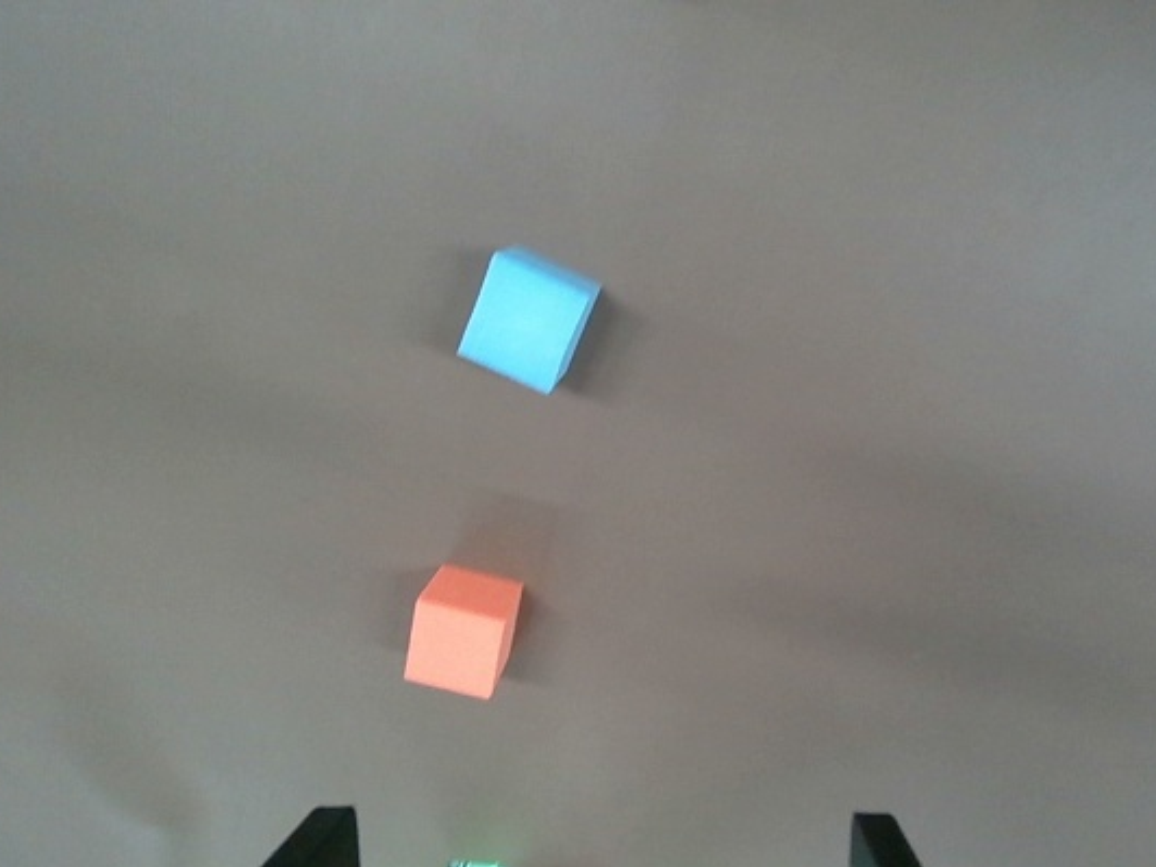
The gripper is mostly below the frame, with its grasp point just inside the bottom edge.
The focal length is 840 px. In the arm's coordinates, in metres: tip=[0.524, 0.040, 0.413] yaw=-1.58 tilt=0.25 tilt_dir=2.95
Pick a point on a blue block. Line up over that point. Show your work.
Blue block: pixel (535, 303)
Going straight down, the gripper lands at: (673, 393)
Offset right in the picture ~ -0.076 m
Offset up in the picture ~ 0.064 m
Picture right, in the arm's axes = (cos(yaw), sin(yaw)) = (cos(-1.58), sin(-1.58)) = (-0.009, -1.000)
Picture up, in the arm's axes = (-sin(yaw), cos(yaw)) = (1.000, -0.009)
Move = offset right * picture right + offset up * picture up = -0.076 * (-0.009, -1.000) + 0.064 * (1.000, -0.009) = (0.065, 0.075) m
Target = tip + move = (0.524, 0.040) + (0.065, 0.075) = (0.589, 0.115) m
Length of the move = sqrt(0.065**2 + 0.075**2) = 0.099 m
Lined up to begin with (within 0.02 m)? 0.099 >= 0.02, so no
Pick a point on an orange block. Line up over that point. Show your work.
Orange block: pixel (468, 609)
Going straight down, the gripper lands at: (673, 393)
Offset right in the picture ~ -0.137 m
Offset up in the picture ~ -0.136 m
Picture right, in the arm's axes = (cos(yaw), sin(yaw)) = (cos(-1.58), sin(-1.58)) = (-0.009, -1.000)
Picture up, in the arm's axes = (-sin(yaw), cos(yaw)) = (1.000, -0.009)
Move = offset right * picture right + offset up * picture up = -0.137 * (-0.009, -1.000) + (-0.136) * (1.000, -0.009) = (-0.135, 0.138) m
Target = tip + move = (0.524, 0.040) + (-0.135, 0.138) = (0.389, 0.178) m
Length of the move = sqrt((-0.135)**2 + 0.138**2) = 0.193 m
Lined up to begin with (within 0.02 m)? 0.193 >= 0.02, so no
